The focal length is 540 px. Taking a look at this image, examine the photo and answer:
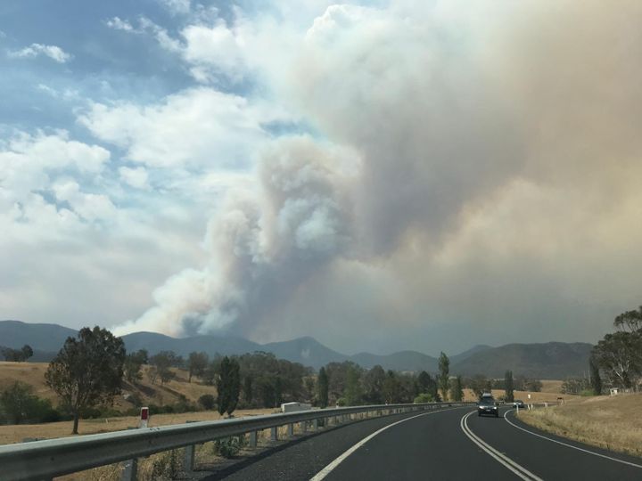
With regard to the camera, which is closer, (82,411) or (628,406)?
(628,406)

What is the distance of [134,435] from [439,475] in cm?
609

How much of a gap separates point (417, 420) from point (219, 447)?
83.3 feet

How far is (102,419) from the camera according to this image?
251 feet

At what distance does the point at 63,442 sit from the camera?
642cm

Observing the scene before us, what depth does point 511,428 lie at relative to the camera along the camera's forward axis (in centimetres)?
3055

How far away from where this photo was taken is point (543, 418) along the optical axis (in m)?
44.8

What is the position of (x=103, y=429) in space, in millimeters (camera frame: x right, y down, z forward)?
(-21373, 18652, 53625)

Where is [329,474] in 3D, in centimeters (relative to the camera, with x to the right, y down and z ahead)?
(16, 455, 1059)

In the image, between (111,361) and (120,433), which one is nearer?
(120,433)

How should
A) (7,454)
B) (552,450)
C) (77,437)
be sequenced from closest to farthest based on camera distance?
1. (7,454)
2. (77,437)
3. (552,450)

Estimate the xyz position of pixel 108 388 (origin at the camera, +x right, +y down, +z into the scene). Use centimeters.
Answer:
(-2677, 1869, 6856)

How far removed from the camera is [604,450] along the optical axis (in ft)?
59.7

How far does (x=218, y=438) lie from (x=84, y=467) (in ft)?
19.7

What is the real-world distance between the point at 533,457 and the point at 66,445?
12.9 m

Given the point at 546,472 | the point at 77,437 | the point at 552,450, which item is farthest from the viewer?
the point at 552,450

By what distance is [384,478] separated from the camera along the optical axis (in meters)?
10.3

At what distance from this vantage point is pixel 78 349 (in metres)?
68.3

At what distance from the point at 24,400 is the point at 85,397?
595 inches

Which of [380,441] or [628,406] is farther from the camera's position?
[628,406]

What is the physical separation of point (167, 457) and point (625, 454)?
14118 mm

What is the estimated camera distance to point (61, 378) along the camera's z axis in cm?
6694

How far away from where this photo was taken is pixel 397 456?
1416 cm
